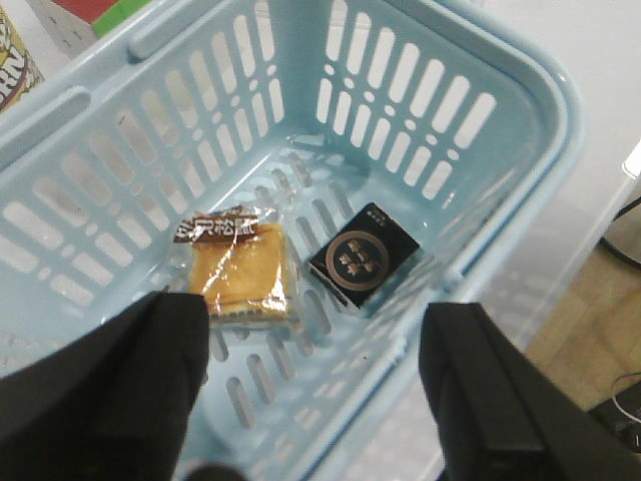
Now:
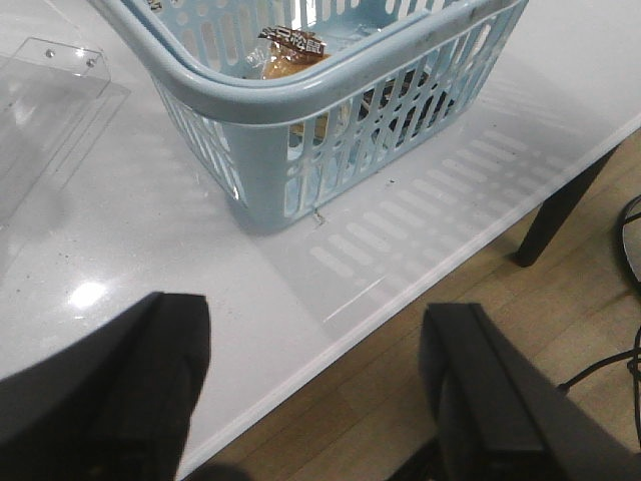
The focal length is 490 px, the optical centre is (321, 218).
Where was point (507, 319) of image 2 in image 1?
hidden
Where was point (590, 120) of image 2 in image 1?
[563, 215]
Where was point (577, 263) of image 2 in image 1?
hidden
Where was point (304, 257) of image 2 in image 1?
out of view
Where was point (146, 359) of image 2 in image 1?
on the gripper
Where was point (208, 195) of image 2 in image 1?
hidden
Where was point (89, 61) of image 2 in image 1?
out of view
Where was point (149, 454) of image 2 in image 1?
on the gripper
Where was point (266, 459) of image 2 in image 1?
out of view
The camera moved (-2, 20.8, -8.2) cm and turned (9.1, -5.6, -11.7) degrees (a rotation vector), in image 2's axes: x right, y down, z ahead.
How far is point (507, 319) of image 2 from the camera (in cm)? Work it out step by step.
In image 1: hidden, so can't triangulate
Depth by eye ≈ 122.5 cm
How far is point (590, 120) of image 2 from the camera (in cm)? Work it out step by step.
In image 1: (563, 215)
Lens distortion: small
With the camera's turn undone = (563, 215) rotated by (-9.1, 5.6, 11.7) degrees = (618, 353)
Parallax in y = 353 − 120 = 233 px
Pixels from centre = 353 − 218 = 135 px
Depth = (focal length × move down − pixels from centre × move ahead) ÷ parallax = (490 × 20.8 − 135 × (-8.2)) ÷ 233 = (10192 − (-1107)) ÷ 233 = 11299 ÷ 233 = 48.5 cm
